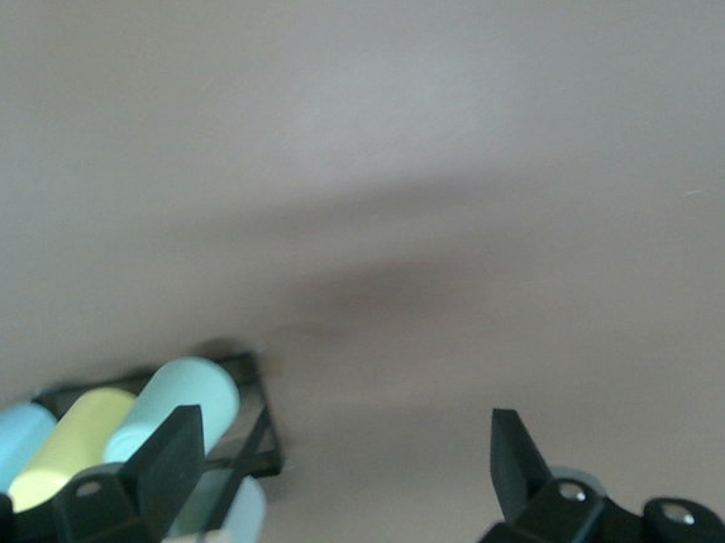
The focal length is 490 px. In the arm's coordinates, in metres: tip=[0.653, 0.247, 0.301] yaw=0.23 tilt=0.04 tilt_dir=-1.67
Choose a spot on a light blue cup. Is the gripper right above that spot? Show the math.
Light blue cup: at (187, 381)
Where the gripper would land: (373, 254)
Error right in the image ~ -0.139 m
Error up in the image ~ -0.077 m
Image right, in the arm's axes = (cos(yaw), sin(yaw)) = (cos(0.23), sin(0.23)) = (0.974, 0.228)
Image up, in the arm's axes = (-sin(yaw), cos(yaw)) = (-0.228, 0.974)
Move = error right * image right + error up * image up = -0.139 * (0.974, 0.228) + (-0.077) * (-0.228, 0.974) = (-0.118, -0.107) m
New position = tip + move = (0.653, 0.247) + (-0.118, -0.107) = (0.535, 0.140) m
Distance to move = sqrt((-0.118)**2 + (-0.107)**2) = 0.159 m
Lined up (within 0.02 m)? 0.159 >= 0.02, so no
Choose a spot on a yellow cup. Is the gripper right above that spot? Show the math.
Yellow cup: at (72, 448)
Where the gripper would land: (373, 254)
Error right in the image ~ -0.209 m
Error up in the image ~ -0.111 m
Image right, in the arm's axes = (cos(yaw), sin(yaw)) = (cos(0.23), sin(0.23)) = (0.974, 0.228)
Image up, in the arm's axes = (-sin(yaw), cos(yaw)) = (-0.228, 0.974)
Move = error right * image right + error up * image up = -0.209 * (0.974, 0.228) + (-0.111) * (-0.228, 0.974) = (-0.178, -0.156) m
New position = tip + move = (0.653, 0.247) + (-0.178, -0.156) = (0.475, 0.091) m
Distance to move = sqrt((-0.178)**2 + (-0.156)**2) = 0.237 m
Lined up (within 0.02 m)? 0.237 >= 0.02, so no
